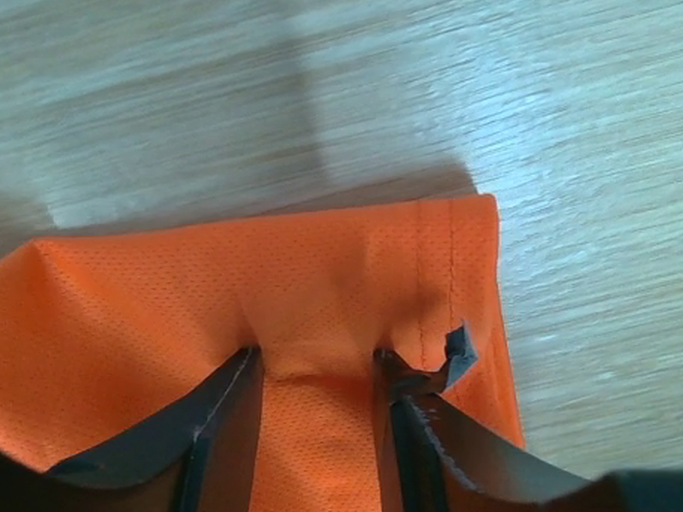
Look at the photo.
Is the orange cloth located at [39, 358] positioned to the left or right of the gripper in this frame?
A) left
B) right
A
What's the distance to the orange cloth located at [39, 358] from the camera position?
A) 5 inches
B) 25 inches
C) 9 inches
D) 15 inches
A
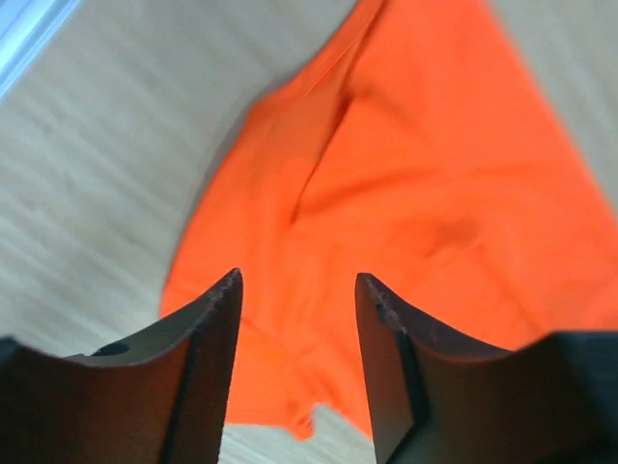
Is the orange cloth located at [410, 161] positioned to the left or right of the gripper in this frame?
A) left
B) right
B
What's the distance to the orange cloth located at [410, 161] from the camera position?
A) 12 inches
B) 7 inches
C) 4 inches
A
